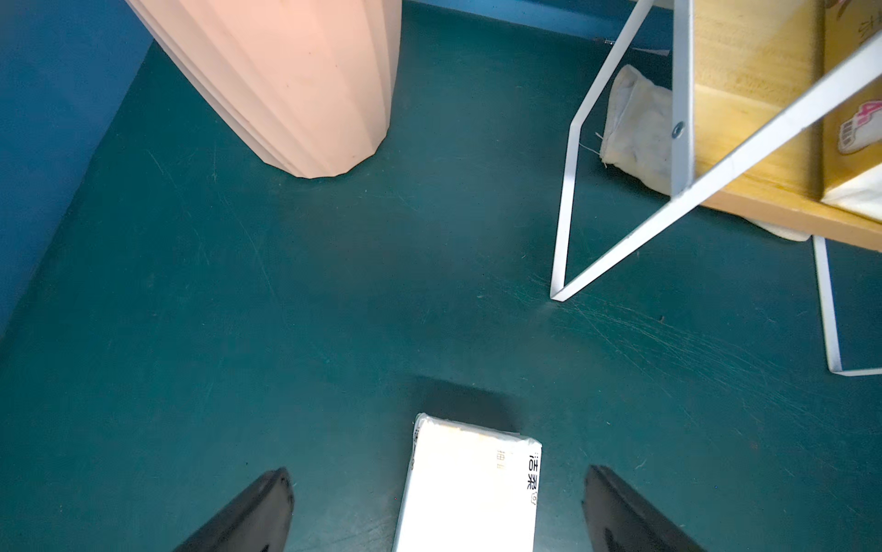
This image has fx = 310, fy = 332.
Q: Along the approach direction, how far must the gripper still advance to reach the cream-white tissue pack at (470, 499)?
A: 5.9 cm
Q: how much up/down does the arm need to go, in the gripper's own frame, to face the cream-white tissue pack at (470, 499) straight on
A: down: 11.6 cm
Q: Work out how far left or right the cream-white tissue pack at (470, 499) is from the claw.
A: right: 2.1 cm
